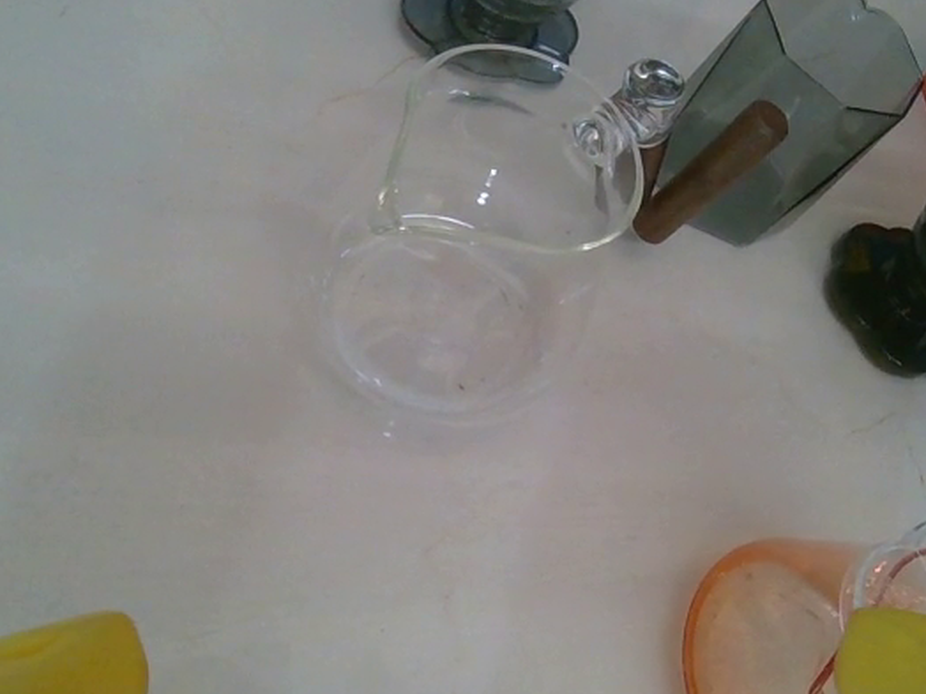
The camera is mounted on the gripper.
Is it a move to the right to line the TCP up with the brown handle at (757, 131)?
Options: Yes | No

Yes

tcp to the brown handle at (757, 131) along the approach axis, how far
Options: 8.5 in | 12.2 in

8.5 in

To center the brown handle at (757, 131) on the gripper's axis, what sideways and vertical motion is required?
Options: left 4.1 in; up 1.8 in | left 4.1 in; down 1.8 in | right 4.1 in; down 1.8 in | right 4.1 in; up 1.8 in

right 4.1 in; up 1.8 in

